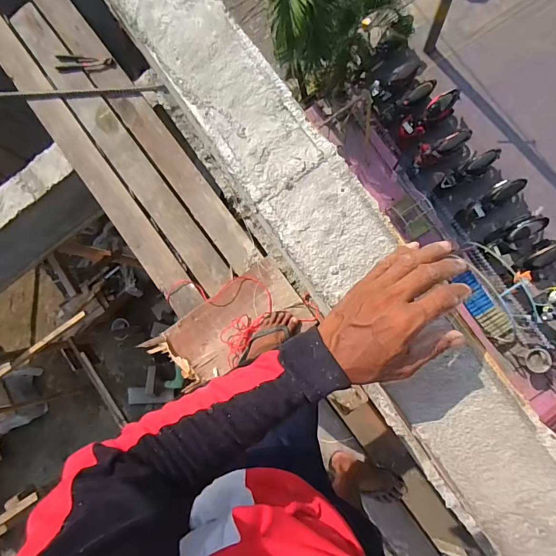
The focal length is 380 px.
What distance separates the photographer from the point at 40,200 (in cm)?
145.9

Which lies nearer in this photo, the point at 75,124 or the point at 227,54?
the point at 227,54

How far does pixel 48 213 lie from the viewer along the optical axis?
60.12 inches

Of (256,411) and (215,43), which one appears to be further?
(215,43)

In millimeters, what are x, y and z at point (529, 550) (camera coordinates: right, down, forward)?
(278, 301, 423)

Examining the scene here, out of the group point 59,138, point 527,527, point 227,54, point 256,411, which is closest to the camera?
point 256,411

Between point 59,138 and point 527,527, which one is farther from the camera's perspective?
point 59,138

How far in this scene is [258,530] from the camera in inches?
14.73

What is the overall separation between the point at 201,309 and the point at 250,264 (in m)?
0.222

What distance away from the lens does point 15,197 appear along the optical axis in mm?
1421

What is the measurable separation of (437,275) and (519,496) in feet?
0.932

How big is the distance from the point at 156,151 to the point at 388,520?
143.8cm

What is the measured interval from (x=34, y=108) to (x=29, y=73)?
176 mm

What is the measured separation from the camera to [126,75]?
4.559 feet

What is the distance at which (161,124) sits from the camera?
4.510ft

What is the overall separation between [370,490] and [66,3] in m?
2.023

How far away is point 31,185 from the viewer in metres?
1.439

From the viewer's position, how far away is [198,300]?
50.79 inches

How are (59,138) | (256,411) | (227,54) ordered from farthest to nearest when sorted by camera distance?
(59,138)
(227,54)
(256,411)

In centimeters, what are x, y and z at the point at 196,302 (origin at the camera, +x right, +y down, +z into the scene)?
(-27.3, 8.2, 128.6)

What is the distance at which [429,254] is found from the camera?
376 mm

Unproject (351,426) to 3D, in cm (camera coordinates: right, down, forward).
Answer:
(23.7, 48.2, 123.9)

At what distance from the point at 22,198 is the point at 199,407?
146.9cm
